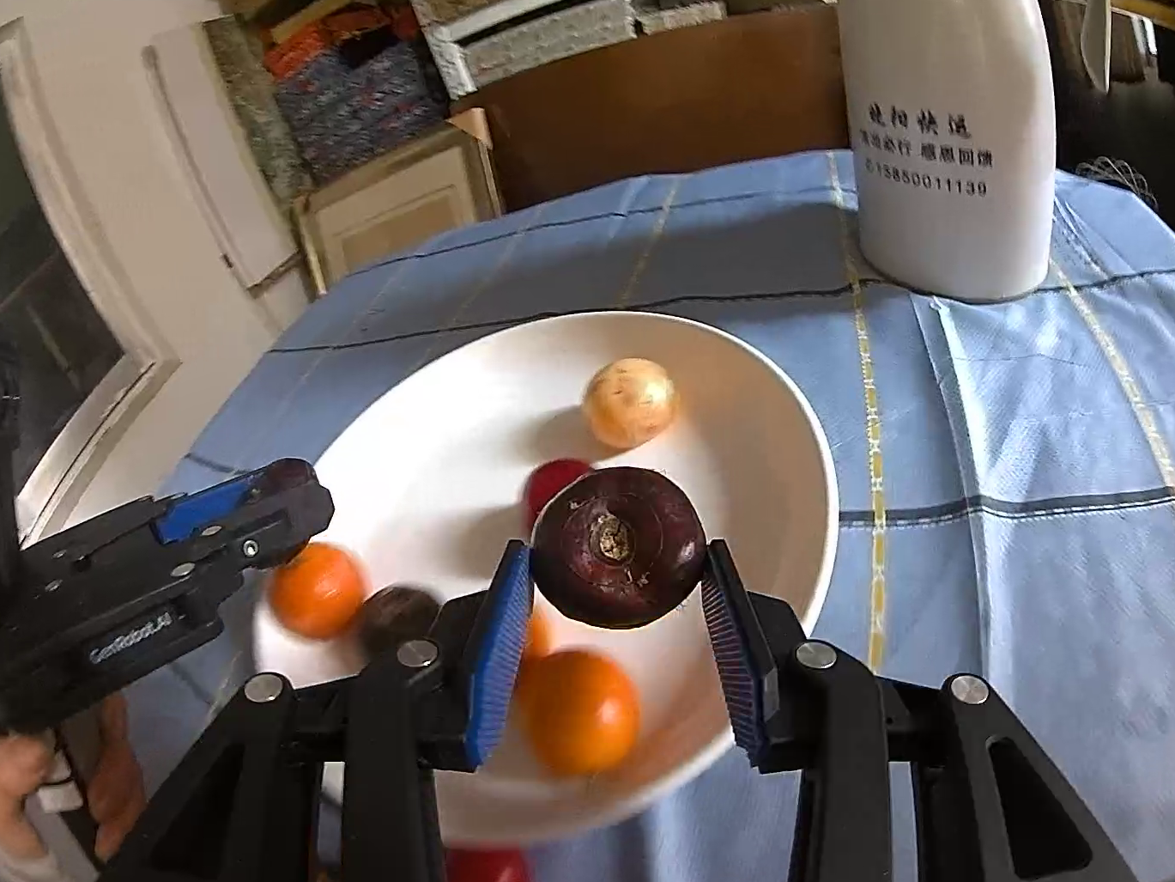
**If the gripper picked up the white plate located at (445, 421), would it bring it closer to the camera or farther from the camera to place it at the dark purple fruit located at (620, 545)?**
Closer

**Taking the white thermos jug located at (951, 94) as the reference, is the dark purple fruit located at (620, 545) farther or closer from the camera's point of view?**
Closer

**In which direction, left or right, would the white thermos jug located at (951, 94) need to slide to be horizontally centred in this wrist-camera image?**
Left

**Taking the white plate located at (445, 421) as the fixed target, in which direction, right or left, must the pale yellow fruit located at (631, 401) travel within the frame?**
Left

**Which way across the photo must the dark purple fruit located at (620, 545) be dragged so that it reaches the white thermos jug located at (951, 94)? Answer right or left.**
Right

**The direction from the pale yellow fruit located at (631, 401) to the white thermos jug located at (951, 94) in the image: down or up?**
Up

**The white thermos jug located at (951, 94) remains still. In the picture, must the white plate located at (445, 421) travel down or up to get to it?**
Up

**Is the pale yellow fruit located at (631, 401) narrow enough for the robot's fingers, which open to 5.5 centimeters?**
Yes

